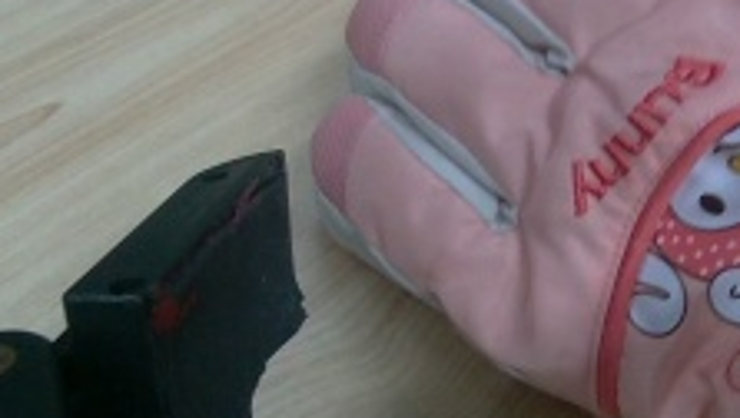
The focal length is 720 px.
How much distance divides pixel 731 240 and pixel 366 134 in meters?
0.074

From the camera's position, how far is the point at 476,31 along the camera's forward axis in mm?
133

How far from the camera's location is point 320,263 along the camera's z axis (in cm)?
18.6

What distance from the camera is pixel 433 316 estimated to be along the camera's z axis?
0.586ft

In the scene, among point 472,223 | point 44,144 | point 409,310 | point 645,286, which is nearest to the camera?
point 645,286

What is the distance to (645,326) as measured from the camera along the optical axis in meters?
0.101

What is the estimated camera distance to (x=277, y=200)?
0.086 meters

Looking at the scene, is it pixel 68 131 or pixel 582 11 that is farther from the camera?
pixel 68 131

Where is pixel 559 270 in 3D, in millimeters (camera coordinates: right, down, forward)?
(28, 9, 104)

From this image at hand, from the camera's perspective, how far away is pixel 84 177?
0.200 metres

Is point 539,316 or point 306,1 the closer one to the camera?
point 539,316

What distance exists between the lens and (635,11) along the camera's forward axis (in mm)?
107

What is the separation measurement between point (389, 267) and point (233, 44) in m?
0.106

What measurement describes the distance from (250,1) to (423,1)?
0.309ft

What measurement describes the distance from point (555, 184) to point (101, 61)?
0.155m

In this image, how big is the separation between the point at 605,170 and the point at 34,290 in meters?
0.143

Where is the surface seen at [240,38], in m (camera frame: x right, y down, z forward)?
(-0.037, -0.051, 0.219)

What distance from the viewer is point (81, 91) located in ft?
0.696

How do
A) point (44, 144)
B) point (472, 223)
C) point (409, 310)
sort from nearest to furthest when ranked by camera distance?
point (472, 223) < point (409, 310) < point (44, 144)

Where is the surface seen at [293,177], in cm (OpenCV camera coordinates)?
(-1.9, -0.9, 19.7)

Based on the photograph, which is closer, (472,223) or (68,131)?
(472,223)

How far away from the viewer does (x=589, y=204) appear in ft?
0.333

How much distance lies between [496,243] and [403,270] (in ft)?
0.077
